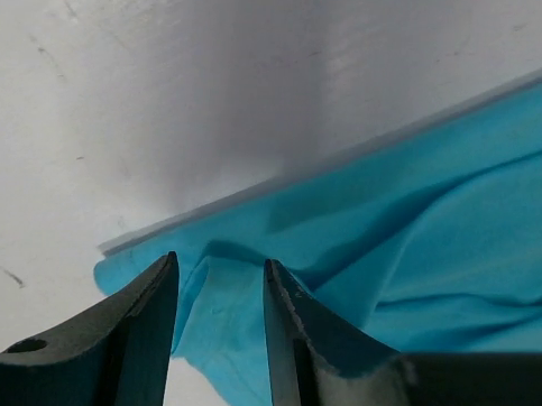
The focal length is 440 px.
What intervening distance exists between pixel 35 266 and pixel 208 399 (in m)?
0.128

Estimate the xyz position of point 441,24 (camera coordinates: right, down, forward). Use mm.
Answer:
(46, -49, 124)

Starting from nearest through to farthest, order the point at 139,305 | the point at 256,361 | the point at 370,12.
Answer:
the point at 139,305 → the point at 370,12 → the point at 256,361

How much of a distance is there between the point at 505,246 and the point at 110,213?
148mm

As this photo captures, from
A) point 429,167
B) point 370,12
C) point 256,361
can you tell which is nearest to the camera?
point 370,12

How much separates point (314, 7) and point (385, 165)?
0.183ft

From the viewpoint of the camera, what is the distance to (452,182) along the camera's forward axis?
151 millimetres

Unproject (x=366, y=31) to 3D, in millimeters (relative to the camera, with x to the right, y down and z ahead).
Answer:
(26, -47, 125)

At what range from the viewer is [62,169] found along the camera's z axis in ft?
0.495

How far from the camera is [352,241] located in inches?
6.63

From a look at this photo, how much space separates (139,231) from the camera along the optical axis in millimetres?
169

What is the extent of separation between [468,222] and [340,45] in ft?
0.266

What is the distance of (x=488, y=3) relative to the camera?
0.121m

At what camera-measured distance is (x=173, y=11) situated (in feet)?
0.395

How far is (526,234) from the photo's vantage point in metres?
0.164

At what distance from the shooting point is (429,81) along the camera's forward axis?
134 millimetres

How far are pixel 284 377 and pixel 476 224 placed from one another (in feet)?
0.355

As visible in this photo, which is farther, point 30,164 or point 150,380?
point 30,164

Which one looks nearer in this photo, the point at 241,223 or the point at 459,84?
the point at 459,84

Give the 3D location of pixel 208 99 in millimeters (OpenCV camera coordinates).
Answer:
(-20, -32, 136)

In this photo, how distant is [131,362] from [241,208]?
0.083 m

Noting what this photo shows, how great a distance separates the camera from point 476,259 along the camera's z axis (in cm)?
17.1

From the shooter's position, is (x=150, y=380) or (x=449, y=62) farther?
(x=449, y=62)
